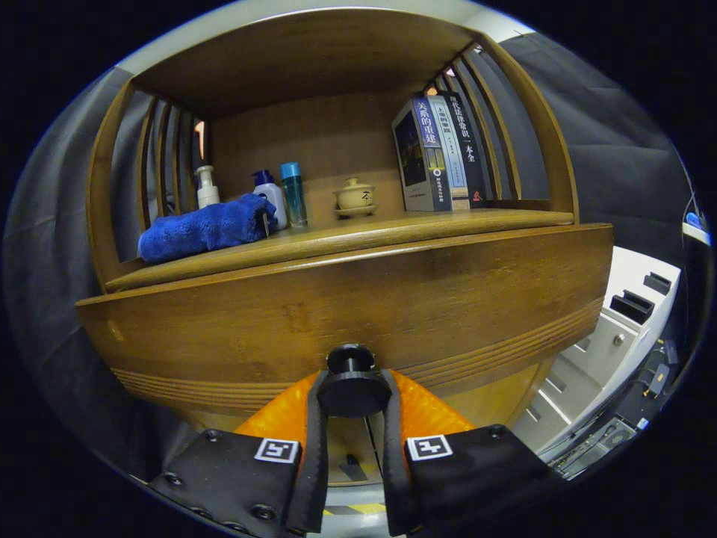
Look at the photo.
The white pump bottle located at (206, 187) and the spot at pixel (397, 164): how much farther off is the second one?
1. 6.1 centimetres
2. 9.6 centimetres
-> 2
Compute the depth difference, the small lidded ceramic jar located at (355, 197) minus the folded blue towel located at (207, 226).
1. 38.8 centimetres
2. 10.4 centimetres
3. 5.4 centimetres
4. 20.1 centimetres
-> 4
So how far away from us is the spot at pixel (385, 147) in this picture?
1. 24.1 centimetres
2. 49.0 centimetres
-> 2
